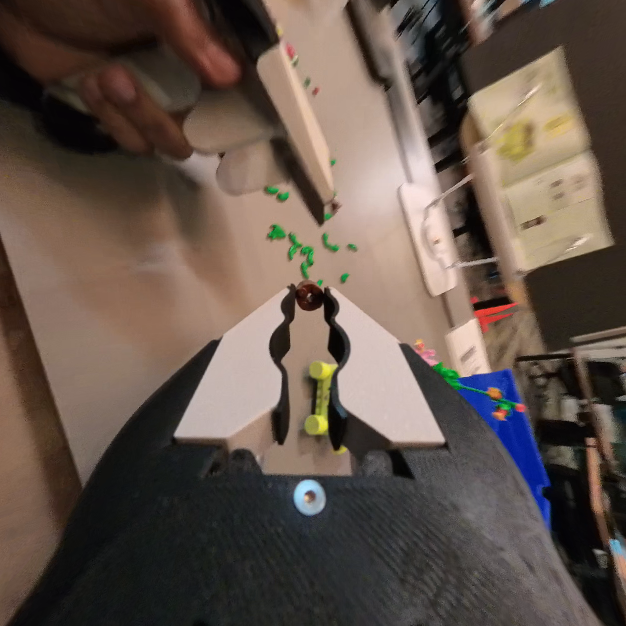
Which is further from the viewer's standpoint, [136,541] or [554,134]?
[554,134]

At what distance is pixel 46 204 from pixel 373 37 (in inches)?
24.76

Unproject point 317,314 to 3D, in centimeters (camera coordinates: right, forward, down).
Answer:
(0.5, 29.1, 0.2)

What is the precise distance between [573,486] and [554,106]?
2431mm

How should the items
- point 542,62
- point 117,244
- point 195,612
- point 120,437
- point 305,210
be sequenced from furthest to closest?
point 542,62 > point 305,210 > point 117,244 > point 120,437 > point 195,612

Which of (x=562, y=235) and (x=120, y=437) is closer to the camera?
(x=120, y=437)

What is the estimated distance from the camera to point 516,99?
37.9 centimetres

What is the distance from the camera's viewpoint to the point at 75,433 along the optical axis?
0.472 ft

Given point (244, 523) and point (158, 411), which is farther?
point (158, 411)

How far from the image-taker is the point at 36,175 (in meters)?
0.153

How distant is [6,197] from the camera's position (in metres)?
0.143

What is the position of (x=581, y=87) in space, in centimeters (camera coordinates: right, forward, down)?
(35.5, 35.6, -29.7)

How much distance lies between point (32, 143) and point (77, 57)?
60 mm

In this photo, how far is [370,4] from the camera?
582 millimetres

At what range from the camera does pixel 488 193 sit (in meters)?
0.404

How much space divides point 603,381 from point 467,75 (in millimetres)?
4845

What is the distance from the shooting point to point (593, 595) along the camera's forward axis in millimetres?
1454

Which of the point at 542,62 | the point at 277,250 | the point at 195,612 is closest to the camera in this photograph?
the point at 195,612

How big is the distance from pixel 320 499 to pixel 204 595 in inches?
0.86

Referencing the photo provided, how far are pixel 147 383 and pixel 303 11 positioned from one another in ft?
1.764

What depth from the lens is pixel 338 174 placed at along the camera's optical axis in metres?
0.372

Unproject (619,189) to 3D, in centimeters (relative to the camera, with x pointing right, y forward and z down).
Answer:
(40.9, 36.0, -16.4)

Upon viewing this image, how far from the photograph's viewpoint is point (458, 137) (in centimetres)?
305.7
